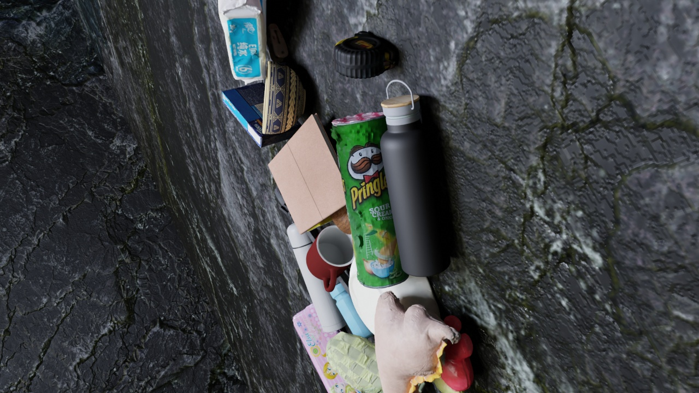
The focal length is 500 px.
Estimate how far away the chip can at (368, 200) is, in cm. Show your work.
Opposite edges: (356, 113), (388, 287)
True span across the view ≈ 22.8 cm
Span in the image = √((388 − 356)² + (287 − 113)²) = 177 px
Depth = focal length × true span / span in the image = 500 × 22.8 / 177 = 64.4 cm
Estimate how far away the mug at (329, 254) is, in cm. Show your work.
Opposite edges: (345, 233), (315, 277)
True span across the view ≈ 8.9 cm
Span in the image = √((345 − 315)² + (277 − 233)²) = 53 px
Depth = focal length × true span / span in the image = 500 × 8.9 / 53 = 84.0 cm
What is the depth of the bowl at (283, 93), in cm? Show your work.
Opposite edges: (286, 65), (281, 133)
True span across the view ≈ 10.8 cm
Span in the image = √((286 − 281)² + (133 − 65)²) = 68 px
Depth = focal length × true span / span in the image = 500 × 10.8 / 68 = 79.4 cm
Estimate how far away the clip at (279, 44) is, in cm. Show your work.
Opposite edges: (274, 23), (280, 61)
True span across the view ≈ 6.1 cm
Span in the image = √((280 − 274)² + (61 − 23)²) = 38 px
Depth = focal length × true span / span in the image = 500 × 6.1 / 38 = 80.3 cm
